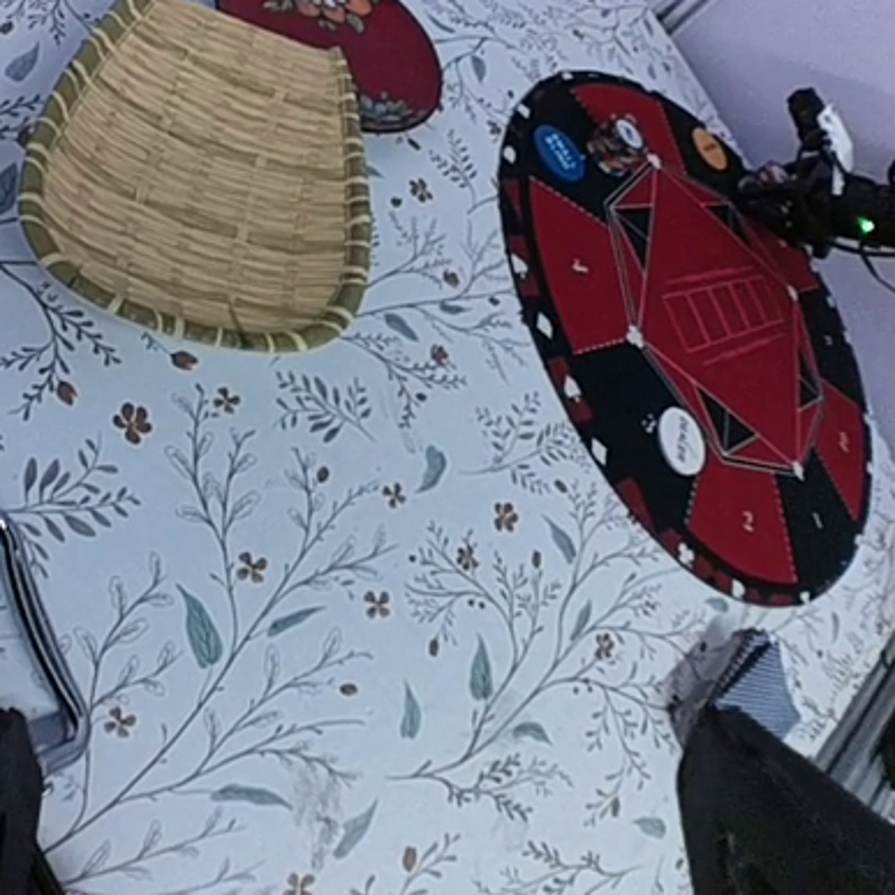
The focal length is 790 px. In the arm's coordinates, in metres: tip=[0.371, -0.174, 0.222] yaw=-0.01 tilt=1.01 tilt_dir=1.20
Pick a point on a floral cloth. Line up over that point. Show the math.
Floral cloth: at (375, 632)
Spot straight below the gripper: (80, 730)
Gap right in the picture ~ 0.130 m
Gap up in the picture ~ 0.050 m
Picture right, in the arm's axes = (cos(yaw), sin(yaw)) = (cos(-0.01), sin(-0.01)) = (1.000, -0.010)
Picture up, in the arm's axes = (-sin(yaw), cos(yaw)) = (0.010, 1.000)
Move = gap right * picture right + gap up * picture up = 0.130 * (1.000, -0.010) + 0.050 * (0.010, 1.000) = (0.131, 0.049) m
Target = tip + move = (0.371, -0.174) + (0.131, 0.049) = (0.502, -0.125) m
Distance to move = sqrt(0.131**2 + 0.049**2) = 0.140 m
Lined up before moving (within 0.02 m)? 0.140 >= 0.02, so no
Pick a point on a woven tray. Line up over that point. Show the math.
Woven tray: at (195, 169)
Spot straight below the gripper: (80, 730)
Gap right in the picture ~ 0.021 m
Gap up in the picture ~ 0.262 m
Picture right, in the arm's axes = (cos(yaw), sin(yaw)) = (cos(-0.01), sin(-0.01)) = (1.000, -0.010)
Picture up, in the arm's axes = (-sin(yaw), cos(yaw)) = (0.010, 1.000)
Move = gap right * picture right + gap up * picture up = 0.021 * (1.000, -0.010) + 0.262 * (0.010, 1.000) = (0.024, 0.262) m
Target = tip + move = (0.371, -0.174) + (0.024, 0.262) = (0.395, 0.088) m
Distance to move = sqrt(0.024**2 + 0.262**2) = 0.263 m
Lined up before moving (within 0.02 m)? 0.263 >= 0.02, so no
